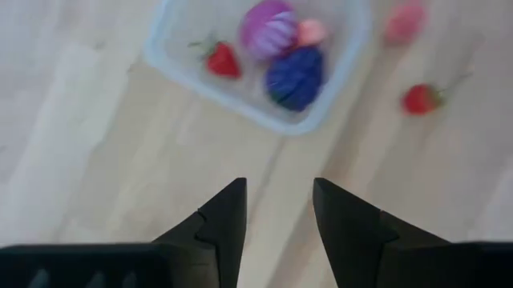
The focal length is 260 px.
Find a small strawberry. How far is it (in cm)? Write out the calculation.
Position in the image: (221, 63)
Endpoints: (206, 66), (231, 47)
Size in pixels = sqrt((231 - 206)**2 + (66 - 47)**2) = 31 px
Physical size ~ 3.0 cm
Depth = focal length * physical size / size in pixels = 260 * 3.0 / 31 = 25.2 cm
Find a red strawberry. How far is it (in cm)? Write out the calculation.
Position in the image: (422, 100)
Endpoints: (415, 86), (427, 112)
Size in pixels = sqrt((427 - 415)**2 + (112 - 86)**2) = 29 px
Physical size ~ 2.6 cm
Depth = focal length * physical size / size in pixels = 260 * 2.6 / 29 = 23.3 cm
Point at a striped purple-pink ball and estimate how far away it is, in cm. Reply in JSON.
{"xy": [269, 21], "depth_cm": 22.0}
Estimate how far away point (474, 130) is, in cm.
22.9
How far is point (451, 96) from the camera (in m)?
0.233
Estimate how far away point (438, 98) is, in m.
0.217
